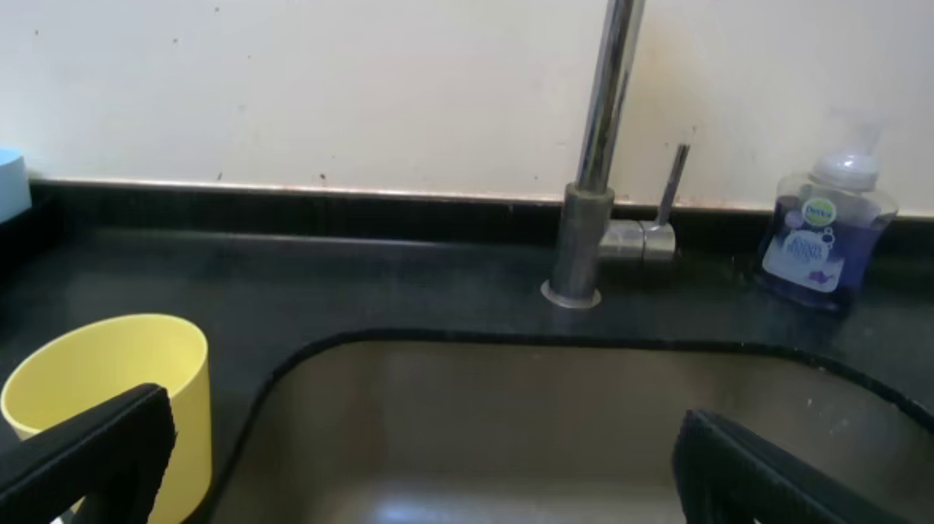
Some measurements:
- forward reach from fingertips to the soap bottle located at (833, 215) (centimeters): 30.1
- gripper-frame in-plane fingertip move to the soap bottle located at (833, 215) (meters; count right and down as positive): [0.317, 0.100]
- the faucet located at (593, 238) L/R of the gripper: right
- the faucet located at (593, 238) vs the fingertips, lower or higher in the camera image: higher
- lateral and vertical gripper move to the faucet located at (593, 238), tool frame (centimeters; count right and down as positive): [12.2, 10.9]
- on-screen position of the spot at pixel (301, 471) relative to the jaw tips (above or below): below
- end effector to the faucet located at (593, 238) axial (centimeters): 27.5
